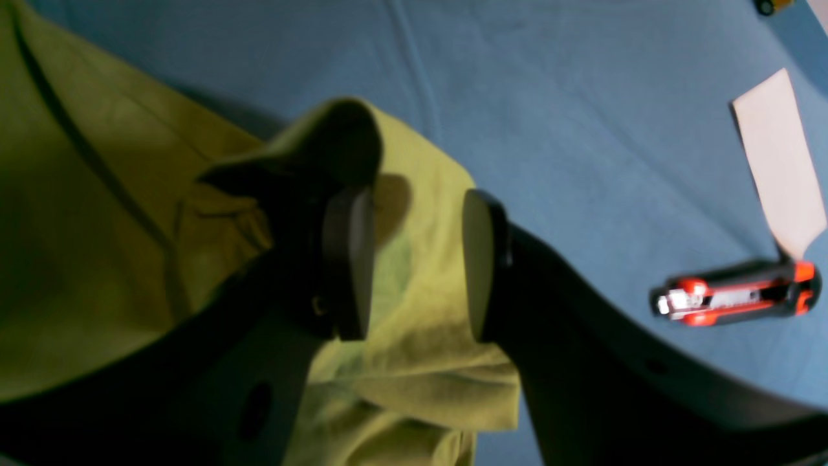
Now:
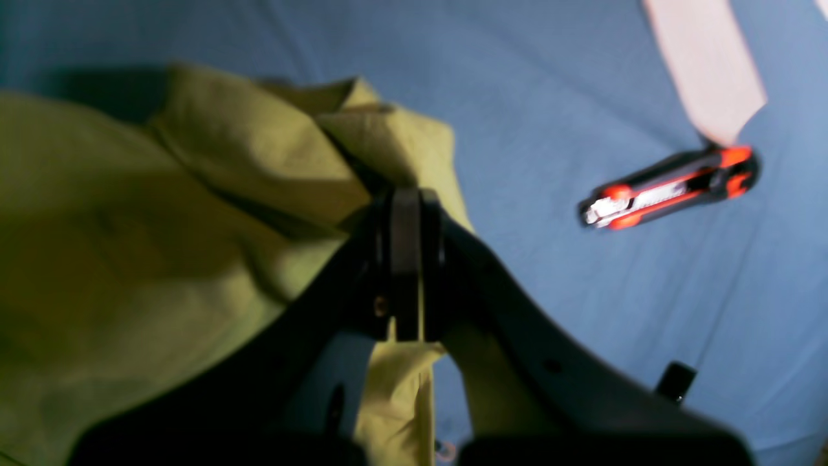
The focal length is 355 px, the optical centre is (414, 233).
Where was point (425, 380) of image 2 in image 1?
[467, 449]
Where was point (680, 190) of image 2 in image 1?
[756, 298]
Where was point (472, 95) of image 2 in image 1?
[567, 166]
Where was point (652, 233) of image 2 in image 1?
[724, 339]
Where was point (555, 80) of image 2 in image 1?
[644, 167]
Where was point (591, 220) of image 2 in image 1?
[664, 310]
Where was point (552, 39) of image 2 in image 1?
[646, 130]
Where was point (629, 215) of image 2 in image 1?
[703, 313]
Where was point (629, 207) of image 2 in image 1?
[704, 304]
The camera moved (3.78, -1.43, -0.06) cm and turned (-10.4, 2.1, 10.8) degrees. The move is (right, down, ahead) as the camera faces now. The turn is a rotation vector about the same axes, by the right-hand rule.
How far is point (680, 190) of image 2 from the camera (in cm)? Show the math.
Match in image 1: (756, 298)
Lens distortion: small
Corrected for the turn = (756, 298) rotated by (10.4, -2.1, -10.8) degrees = (732, 171)
Disparity in x = 732 − 680 = 52 px
Pixels from centre = 732 − 414 = 318 px
Depth = (focal length × move right − pixels from centre × move ahead) ÷ disparity = (355 × 3.78 − 318 × (-0.06)) ÷ 52 = (1341.9 − (-19.08)) ÷ 52 = 1360.98 ÷ 52 = 26.2 cm
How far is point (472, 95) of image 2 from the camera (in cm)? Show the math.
Match in image 1: (567, 166)
Lens distortion: small
Corrected for the turn = (567, 166) rotated by (10.4, -2.1, -10.8) degrees = (538, 70)
Disparity in x = 538 − 472 = 66 px
Pixels from centre = 538 − 414 = 124 px
Depth = (focal length × move right − pixels from centre × move ahead) ÷ disparity = (355 × 3.78 − 124 × (-0.06)) ÷ 66 = (1341.9 − (-7.44)) ÷ 66 = 1349.34 ÷ 66 = 20.4 cm
